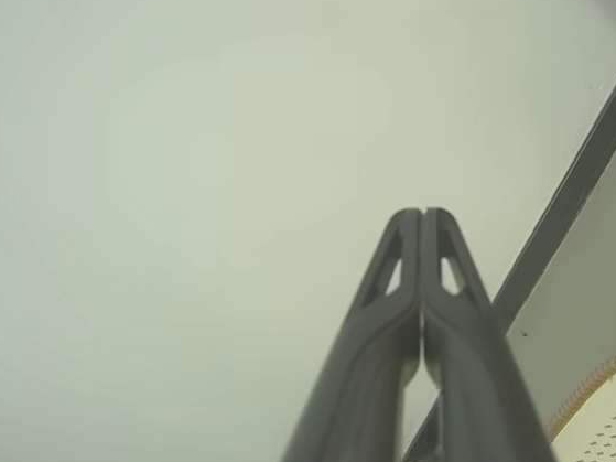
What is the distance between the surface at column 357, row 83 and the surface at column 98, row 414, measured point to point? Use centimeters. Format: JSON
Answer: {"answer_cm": 58}
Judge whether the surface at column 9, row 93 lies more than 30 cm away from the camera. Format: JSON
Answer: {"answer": true}
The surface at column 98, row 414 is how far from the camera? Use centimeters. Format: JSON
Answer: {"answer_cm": 83}
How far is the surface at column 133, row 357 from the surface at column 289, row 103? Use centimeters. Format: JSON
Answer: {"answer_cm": 40}
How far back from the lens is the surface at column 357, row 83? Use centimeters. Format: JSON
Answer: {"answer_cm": 57}
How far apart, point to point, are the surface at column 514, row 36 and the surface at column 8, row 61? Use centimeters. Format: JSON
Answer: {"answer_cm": 48}
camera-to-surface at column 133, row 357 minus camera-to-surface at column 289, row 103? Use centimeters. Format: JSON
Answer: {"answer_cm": 20}
